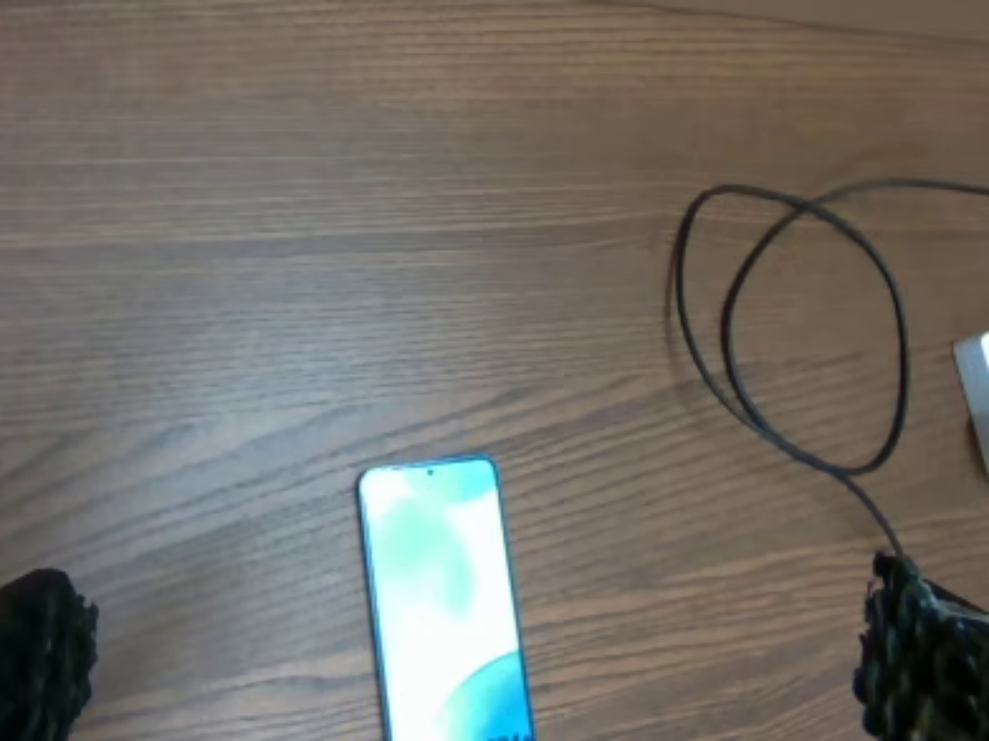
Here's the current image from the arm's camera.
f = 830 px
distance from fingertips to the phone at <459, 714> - 351 mm
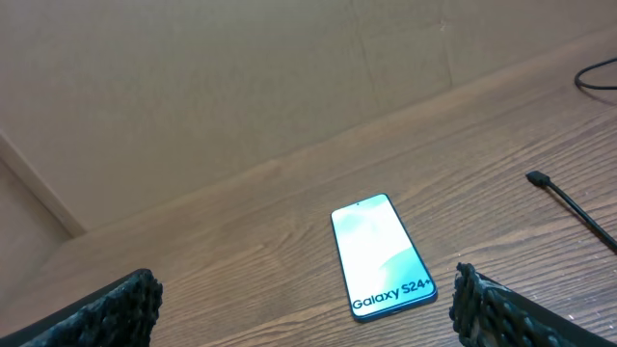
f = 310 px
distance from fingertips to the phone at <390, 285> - 208 mm
